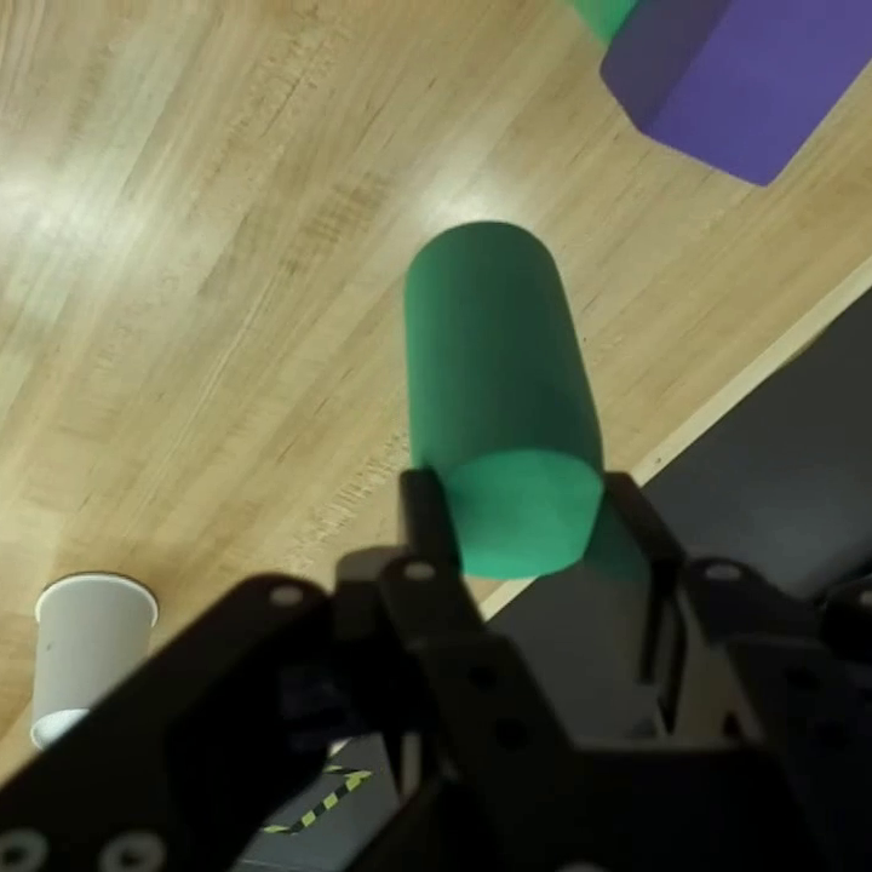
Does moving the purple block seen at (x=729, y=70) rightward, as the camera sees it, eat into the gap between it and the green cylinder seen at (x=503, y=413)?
no

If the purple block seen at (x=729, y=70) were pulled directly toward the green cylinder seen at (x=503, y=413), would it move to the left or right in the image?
left

